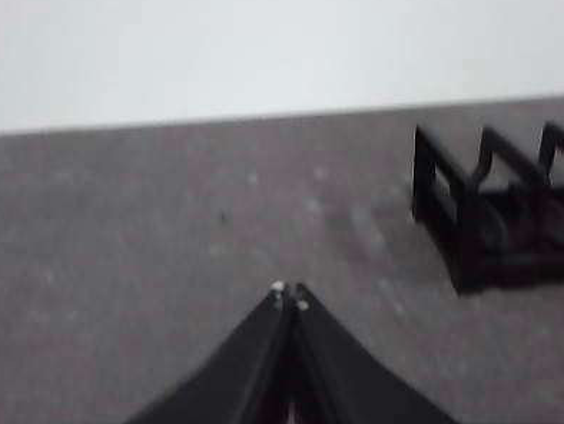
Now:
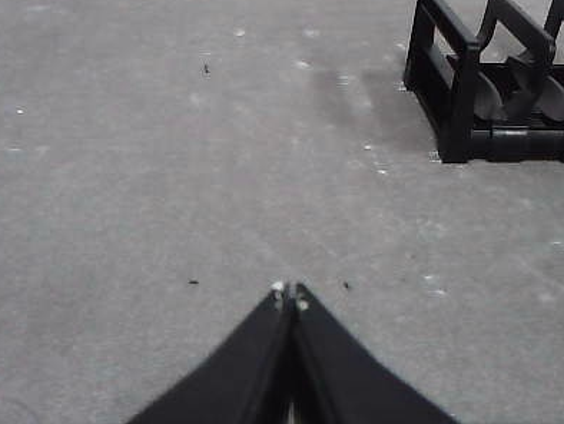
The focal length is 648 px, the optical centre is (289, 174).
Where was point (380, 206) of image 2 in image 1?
[399, 346]
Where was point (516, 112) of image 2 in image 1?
[521, 240]
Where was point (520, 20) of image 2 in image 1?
[513, 153]
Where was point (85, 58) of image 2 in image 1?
[109, 218]
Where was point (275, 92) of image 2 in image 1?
[290, 236]
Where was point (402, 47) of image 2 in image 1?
[408, 180]
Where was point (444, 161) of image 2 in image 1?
[459, 292]
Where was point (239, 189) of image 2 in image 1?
hidden
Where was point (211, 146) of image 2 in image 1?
[231, 297]
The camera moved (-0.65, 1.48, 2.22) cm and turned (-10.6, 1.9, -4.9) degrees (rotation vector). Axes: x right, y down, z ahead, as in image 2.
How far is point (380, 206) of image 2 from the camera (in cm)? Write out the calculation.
In image 1: (399, 346)
Lens distortion: small
With the camera's turn undone = (399, 346) rotated by (10.6, -1.9, 4.9) degrees = (364, 229)
Shift in y = 229 - 206 = 23 px
Pixels from centre = 229 - 174 = 55 px
Depth = (focal length * move down - pixels from centre * move ahead) / shift = (648 * 1.48 - 55 * 2.22) / 23 = (959.04 - 122.1) / 23 = 836.94 / 23 = 36.4 cm
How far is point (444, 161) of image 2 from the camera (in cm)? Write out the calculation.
In image 1: (459, 292)
Lens distortion: small
With the camera's turn undone = (459, 292) rotated by (10.6, -1.9, 4.9) degrees = (428, 183)
Shift in y = 183 - 161 = 22 px
Pixels from centre = 183 - 174 = 9 px
Depth = (focal length * move down - pixels from centre * move ahead) / shift = (648 * 1.48 - 9 * 2.22) / 22 = (959.04 - 19.98) / 22 = 939.06 / 22 = 42.7 cm
